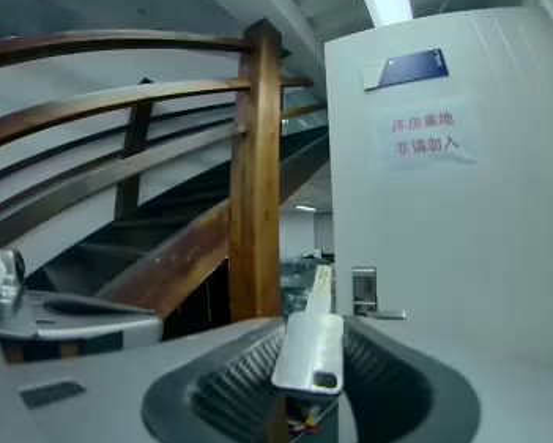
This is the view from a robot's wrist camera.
depth from camera for the spot at pixel (x=188, y=120)
Report lengths in centimetres.
around 214.2 cm
i need the depth for the spot at pixel (x=445, y=260)
Report lengths in centimetres.
around 54.4 cm
Estimate the camera's range to the key @ (x=315, y=349). Report lengths in centimetres.
around 9.9 cm
Please tell me the depth of the spot at pixel (x=489, y=30) as seen from the camera. Report lengths in centimetres.
around 44.0 cm
Can you see whether the spot at pixel (x=470, y=120) or the spot at pixel (x=166, y=46) is farther from the camera?
the spot at pixel (x=166, y=46)
